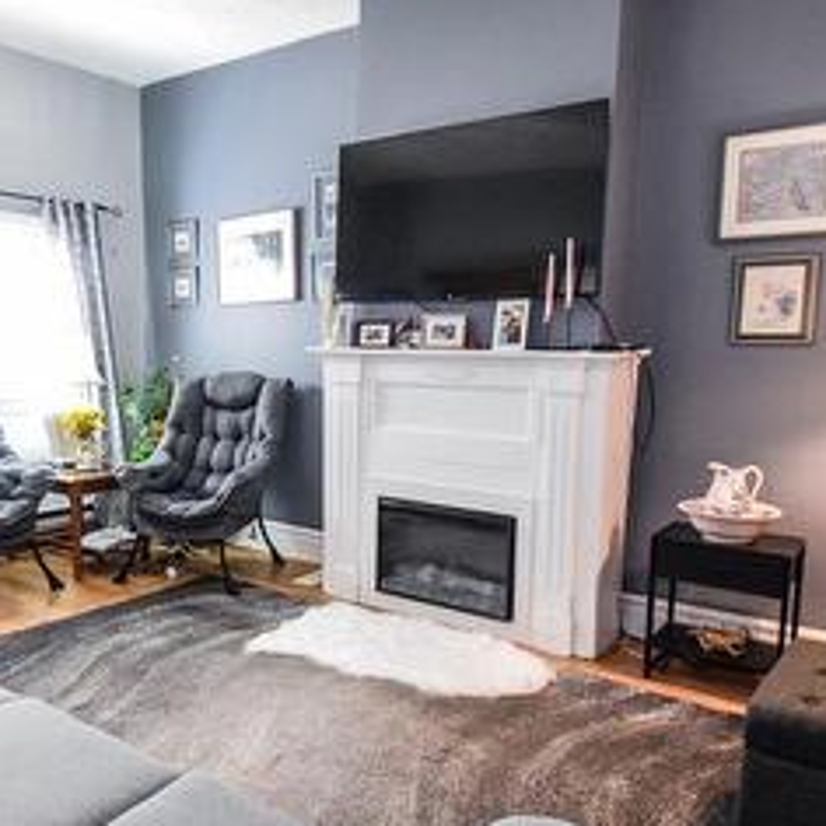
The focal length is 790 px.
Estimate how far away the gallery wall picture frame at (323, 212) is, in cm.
425.4
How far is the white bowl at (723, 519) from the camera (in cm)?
278.3
